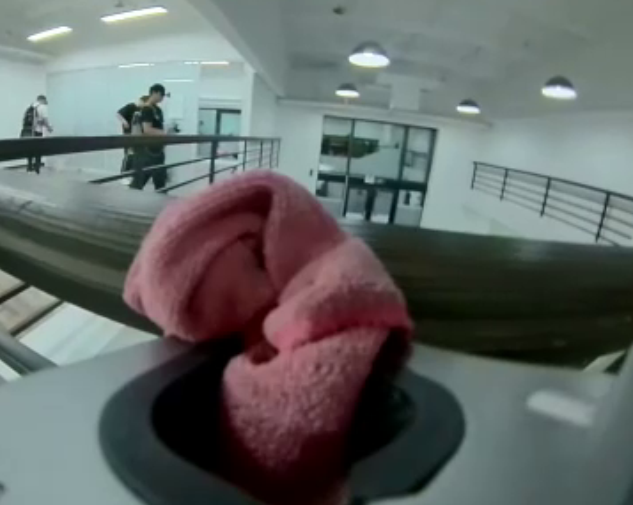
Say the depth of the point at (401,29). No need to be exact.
Approximately 3.9m.
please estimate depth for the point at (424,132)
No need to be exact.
Approximately 7.3m.
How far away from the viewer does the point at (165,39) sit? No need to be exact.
Approximately 3.6m.
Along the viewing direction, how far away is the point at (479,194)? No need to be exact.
Approximately 7.1m.
